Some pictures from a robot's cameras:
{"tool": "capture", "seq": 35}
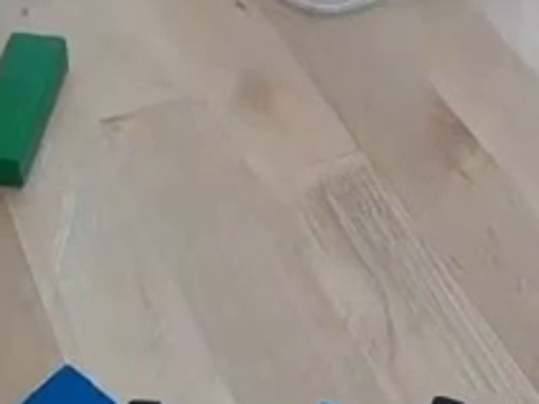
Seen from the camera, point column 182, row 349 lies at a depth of 275 mm.
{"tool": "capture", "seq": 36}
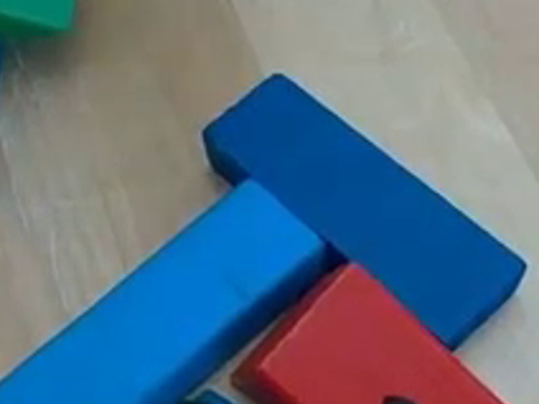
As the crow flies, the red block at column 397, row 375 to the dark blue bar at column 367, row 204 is 39 mm.
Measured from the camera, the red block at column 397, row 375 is 151 mm away.
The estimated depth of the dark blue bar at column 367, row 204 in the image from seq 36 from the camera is 174 mm.
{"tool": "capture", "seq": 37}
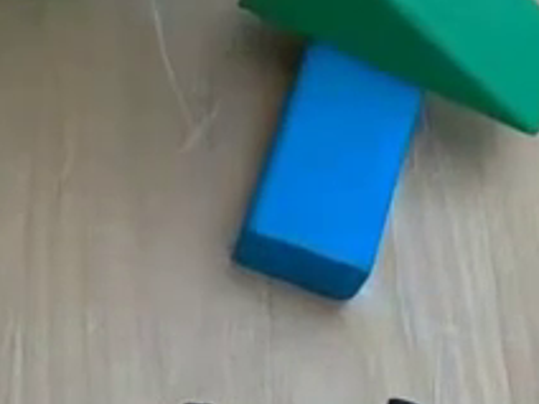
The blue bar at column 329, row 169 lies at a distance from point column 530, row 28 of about 54 mm.
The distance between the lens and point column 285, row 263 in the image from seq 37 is 152 mm.
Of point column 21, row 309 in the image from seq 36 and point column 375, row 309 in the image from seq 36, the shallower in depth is point column 375, row 309 in the image from seq 36.
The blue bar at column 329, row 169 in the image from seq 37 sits 156 mm from the camera.
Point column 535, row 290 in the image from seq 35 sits 302 mm from the camera.
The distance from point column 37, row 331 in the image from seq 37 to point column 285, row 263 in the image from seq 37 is 47 mm.
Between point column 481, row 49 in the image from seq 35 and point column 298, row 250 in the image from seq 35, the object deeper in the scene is point column 481, row 49 in the image from seq 35.
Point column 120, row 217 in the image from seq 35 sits 312 mm from the camera.
